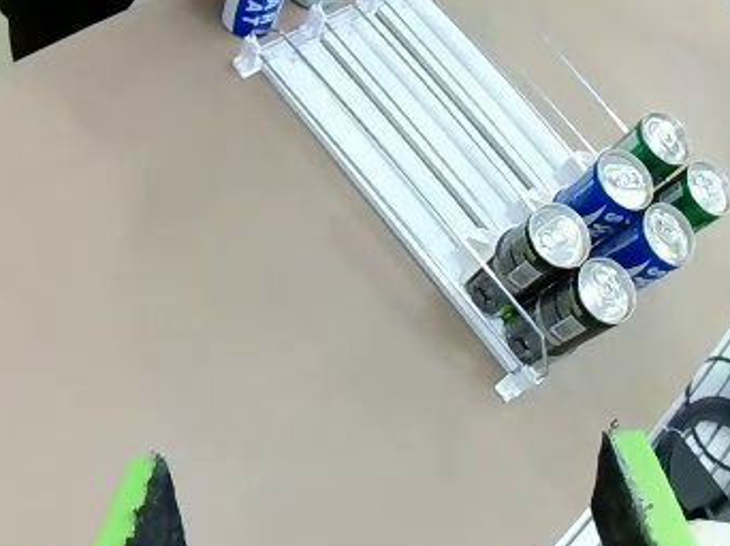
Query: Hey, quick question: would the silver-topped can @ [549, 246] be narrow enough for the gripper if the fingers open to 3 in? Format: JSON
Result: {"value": true}
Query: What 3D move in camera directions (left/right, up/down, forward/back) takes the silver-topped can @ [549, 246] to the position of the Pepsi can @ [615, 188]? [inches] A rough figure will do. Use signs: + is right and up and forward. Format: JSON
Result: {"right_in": 2, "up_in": 2, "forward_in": 1}
